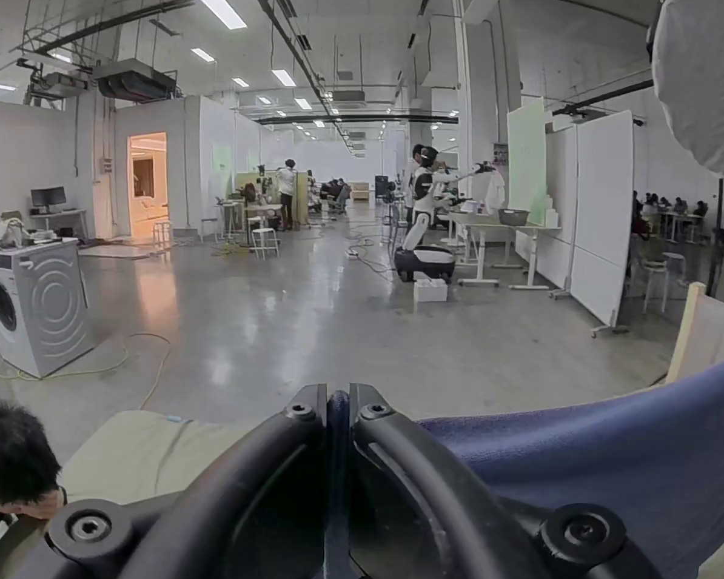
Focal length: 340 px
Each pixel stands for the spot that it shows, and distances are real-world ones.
Question: need distance point (535, 385) to point (332, 525)
Round it. Tell me briefly.
Answer: The distance is about 2.2 m.

Question: Is point (284, 440) more in the foreground than point (45, 247)?
Answer: yes

Question: Can you tell how much farther the camera is from point (321, 324) than from point (332, 525)? Round it. Tell me briefly.
Answer: Estimated 2.8 m.

Question: What distance is point (192, 167) from the camera at? Round it. Tell me briefly.
Answer: About 5.9 m from the camera.

